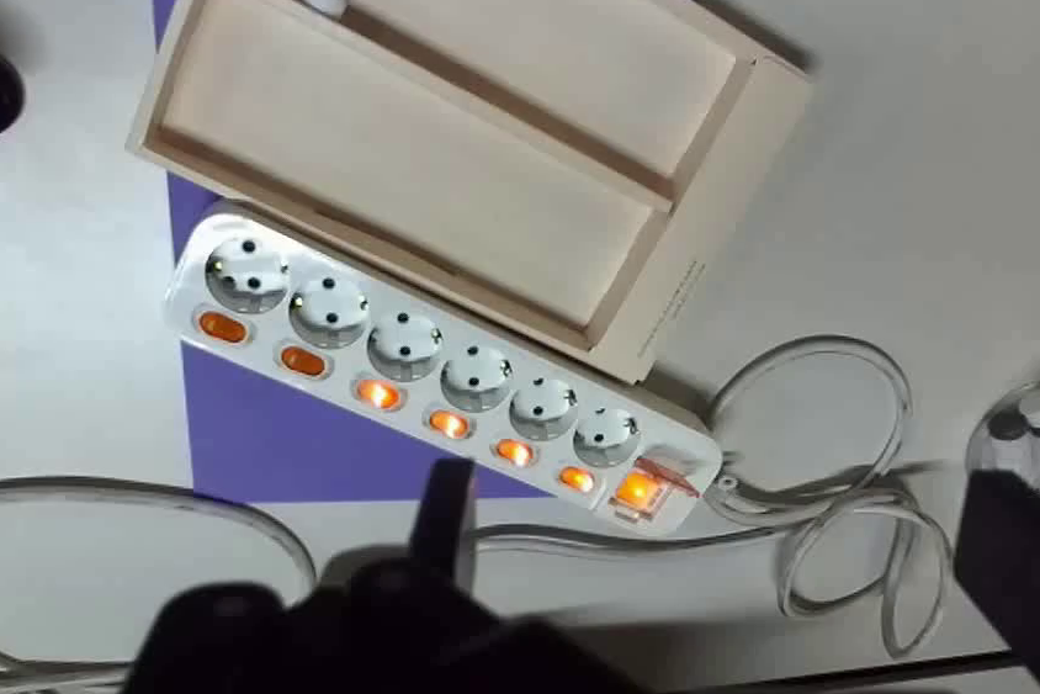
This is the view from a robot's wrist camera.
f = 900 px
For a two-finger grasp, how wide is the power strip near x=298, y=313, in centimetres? 7.5 centimetres.
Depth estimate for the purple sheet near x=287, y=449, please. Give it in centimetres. 52.3 centimetres.
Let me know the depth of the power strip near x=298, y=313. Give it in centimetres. 46.2 centimetres.
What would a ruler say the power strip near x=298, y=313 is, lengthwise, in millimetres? 300 millimetres.
